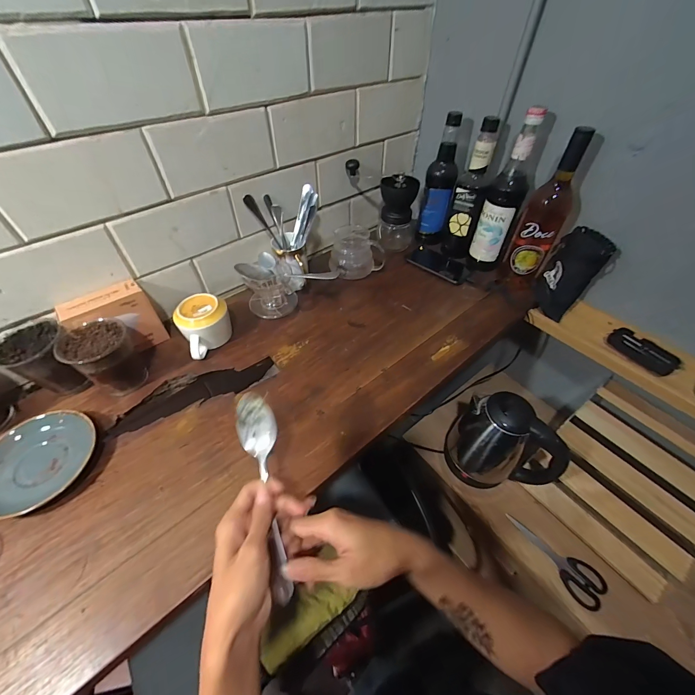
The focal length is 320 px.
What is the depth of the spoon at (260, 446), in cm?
33.0
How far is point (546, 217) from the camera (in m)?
0.567
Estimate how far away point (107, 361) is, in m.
0.460
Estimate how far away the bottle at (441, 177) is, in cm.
72.5
